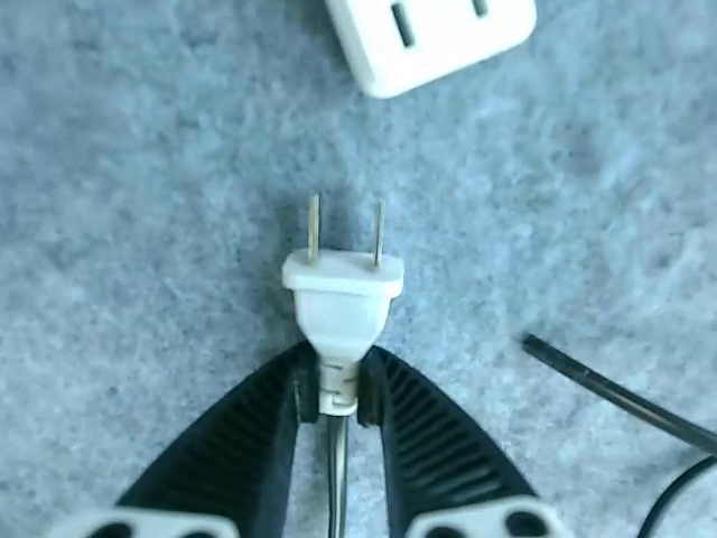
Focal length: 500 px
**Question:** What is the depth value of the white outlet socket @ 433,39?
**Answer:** I'd say 81 mm.

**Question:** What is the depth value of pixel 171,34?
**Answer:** I'd say 90 mm.

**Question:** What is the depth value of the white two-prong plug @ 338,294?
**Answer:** I'd say 98 mm.

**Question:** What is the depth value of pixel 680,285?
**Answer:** I'd say 114 mm.

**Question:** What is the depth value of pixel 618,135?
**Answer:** I'd say 101 mm.

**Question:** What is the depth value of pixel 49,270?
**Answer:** I'd say 103 mm.

